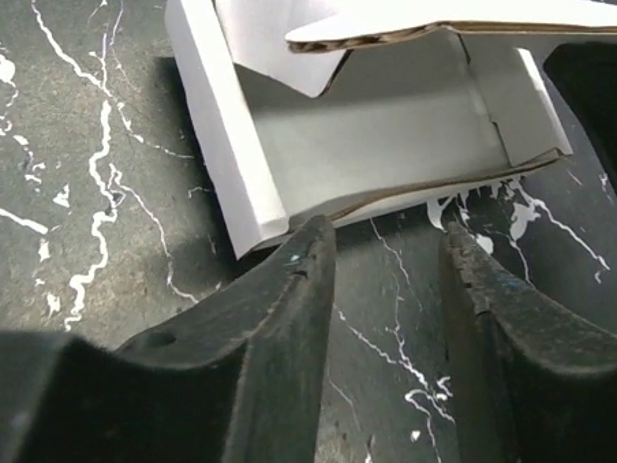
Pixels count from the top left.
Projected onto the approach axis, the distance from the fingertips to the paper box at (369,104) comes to 7.8cm.
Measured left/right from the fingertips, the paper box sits 0.7cm left.
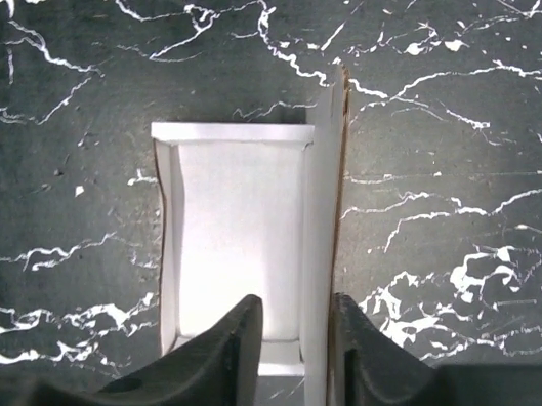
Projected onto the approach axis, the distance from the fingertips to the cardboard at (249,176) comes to 10.6cm.
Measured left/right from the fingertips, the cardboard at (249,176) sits 2.9cm left.
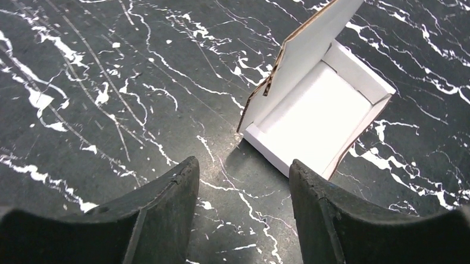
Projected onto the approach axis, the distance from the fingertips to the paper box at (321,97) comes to 11.5cm.
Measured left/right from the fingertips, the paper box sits 7.8cm right.
